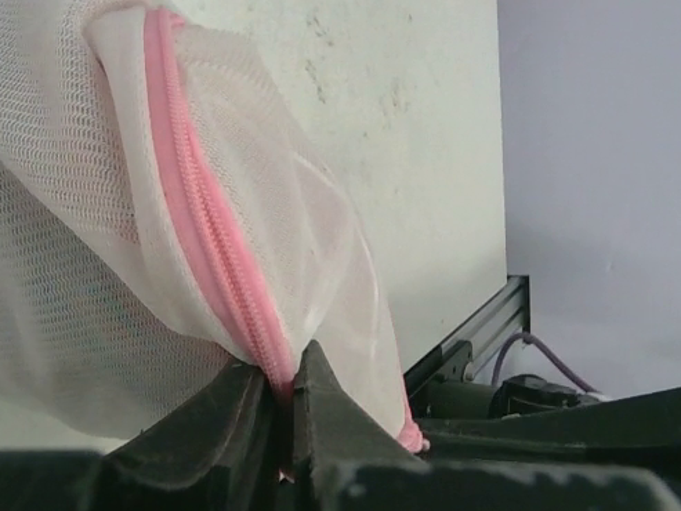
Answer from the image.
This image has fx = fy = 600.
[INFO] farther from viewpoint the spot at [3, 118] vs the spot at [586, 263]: The spot at [586, 263].
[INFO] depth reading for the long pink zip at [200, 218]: 11.4 cm.
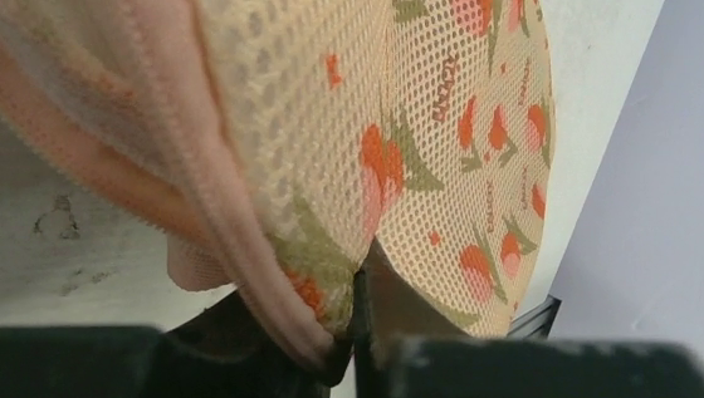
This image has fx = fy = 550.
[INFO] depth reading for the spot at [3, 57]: 7.3 cm.
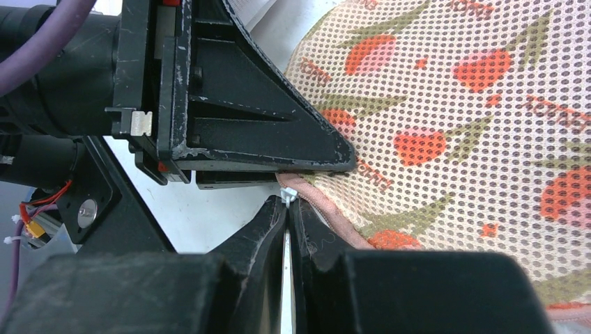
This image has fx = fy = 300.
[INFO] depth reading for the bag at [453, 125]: 13.2 cm.
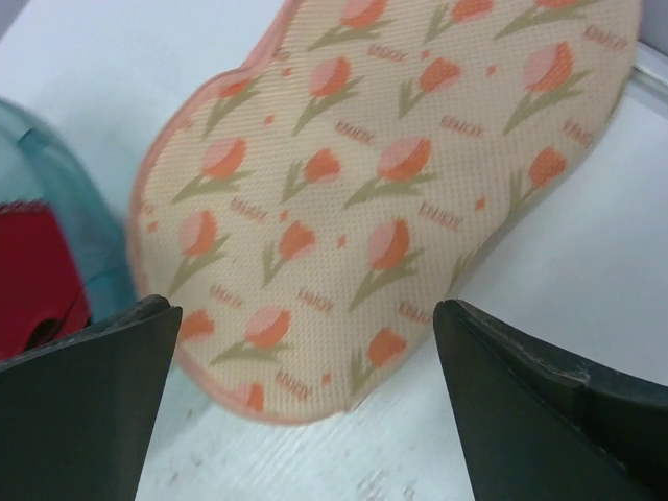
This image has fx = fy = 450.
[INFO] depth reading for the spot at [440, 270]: 23.4 cm.
